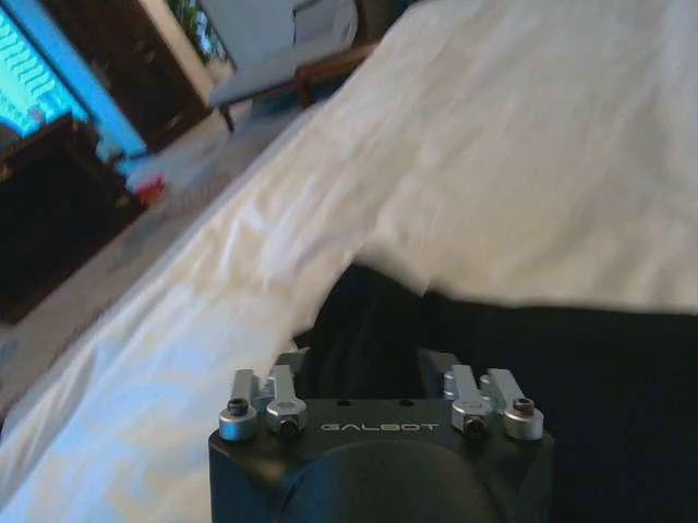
Q1. Depth estimate for the spot at pixel 202,391, please. (in cm)
A1. Around 42.7 cm.

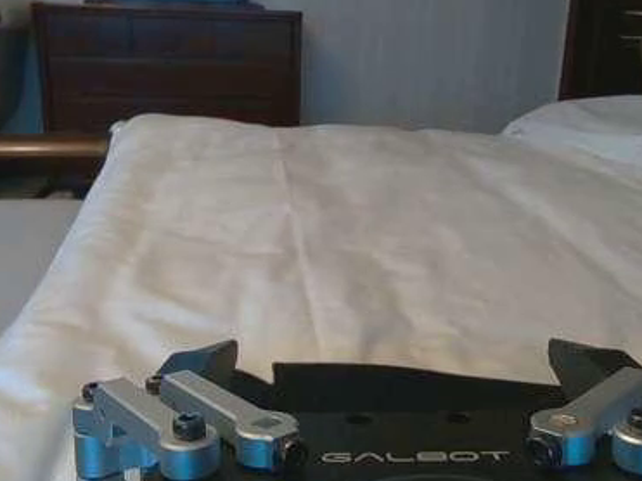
Q2. Depth estimate for the spot at pixel 125,179, please. (in cm)
A2. Around 120.0 cm.

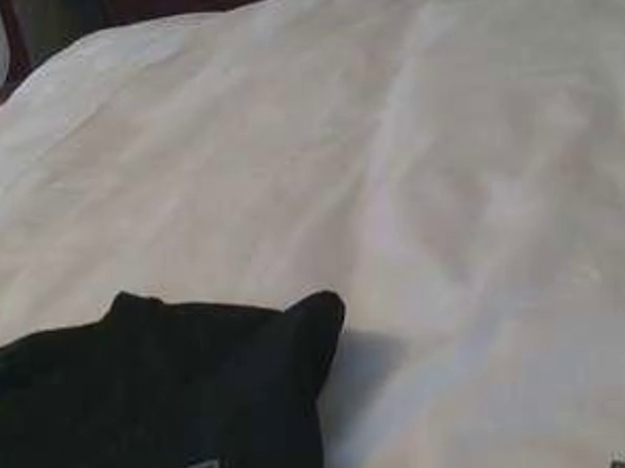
Q3. Depth estimate for the spot at pixel 465,11, please. (in cm)
A3. Around 93.3 cm.

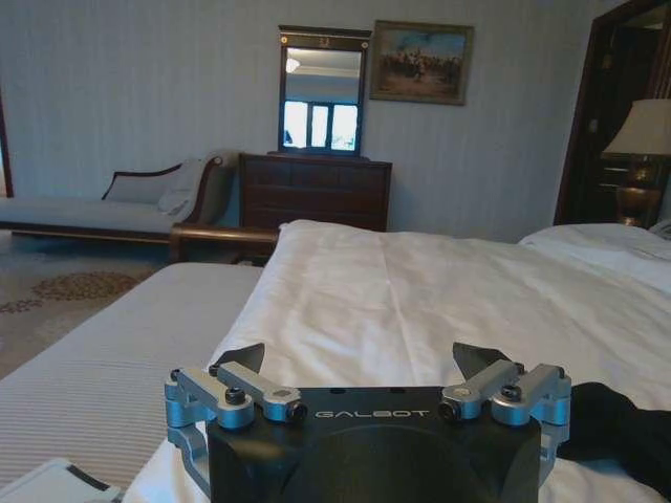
Q4. Depth estimate for the spot at pixel 590,41, please. (in cm)
A4. Around 328.5 cm.

